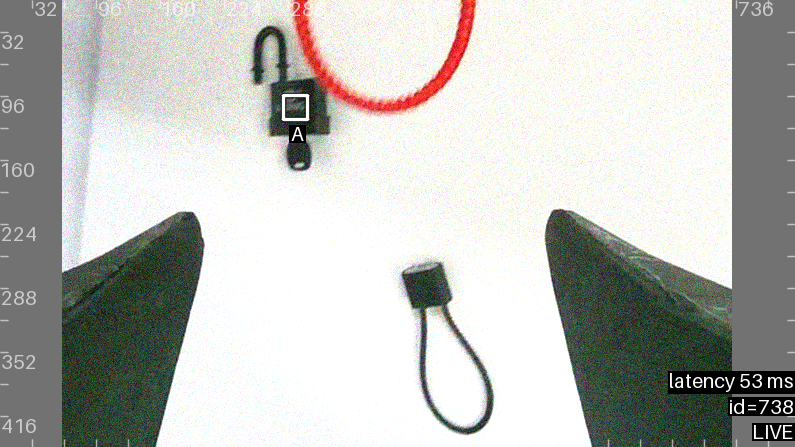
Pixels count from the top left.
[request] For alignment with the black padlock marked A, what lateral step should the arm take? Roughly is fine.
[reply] left 70 millimetres
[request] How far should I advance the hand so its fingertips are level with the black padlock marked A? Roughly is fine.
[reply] 261 millimetres
